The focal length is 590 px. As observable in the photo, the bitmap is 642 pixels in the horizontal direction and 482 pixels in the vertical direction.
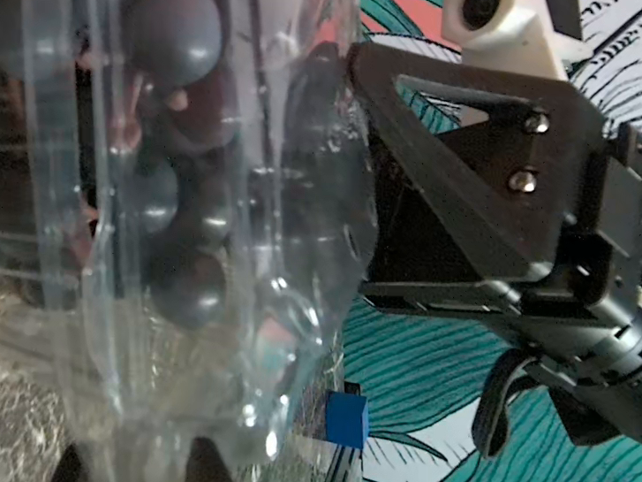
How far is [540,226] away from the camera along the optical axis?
19.6cm

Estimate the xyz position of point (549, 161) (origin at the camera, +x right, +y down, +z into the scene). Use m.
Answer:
(0.063, -0.024, 0.201)

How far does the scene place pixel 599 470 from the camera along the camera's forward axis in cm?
70.2

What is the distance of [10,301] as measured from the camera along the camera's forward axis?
5.64 inches

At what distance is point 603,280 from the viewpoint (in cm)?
20.2

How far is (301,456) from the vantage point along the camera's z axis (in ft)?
1.57

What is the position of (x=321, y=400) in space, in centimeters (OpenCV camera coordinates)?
(-0.7, 12.1, 54.8)

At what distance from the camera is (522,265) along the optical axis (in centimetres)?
19.5

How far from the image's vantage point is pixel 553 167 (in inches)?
7.90

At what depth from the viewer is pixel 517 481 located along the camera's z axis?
72.1 centimetres

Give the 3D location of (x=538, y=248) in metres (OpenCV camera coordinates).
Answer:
(0.056, 0.000, 0.194)

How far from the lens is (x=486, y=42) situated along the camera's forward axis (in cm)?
25.8

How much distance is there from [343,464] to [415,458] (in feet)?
0.41
